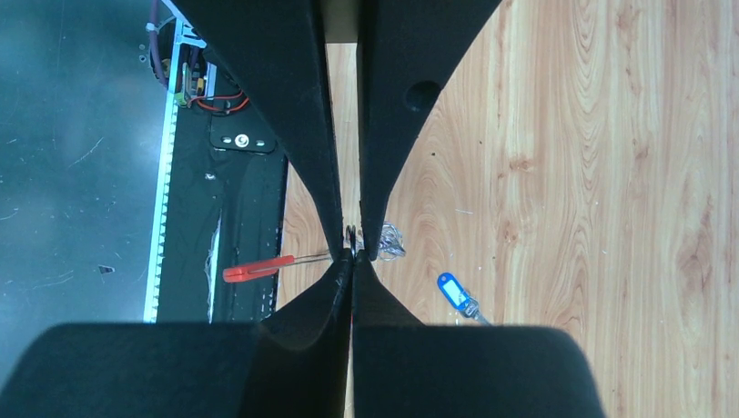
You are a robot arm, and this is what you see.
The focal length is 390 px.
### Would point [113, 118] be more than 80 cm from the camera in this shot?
no

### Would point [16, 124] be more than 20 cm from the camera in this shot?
yes

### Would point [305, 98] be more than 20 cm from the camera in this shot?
no

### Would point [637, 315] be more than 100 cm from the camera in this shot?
no

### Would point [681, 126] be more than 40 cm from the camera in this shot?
yes

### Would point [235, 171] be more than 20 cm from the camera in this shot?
yes

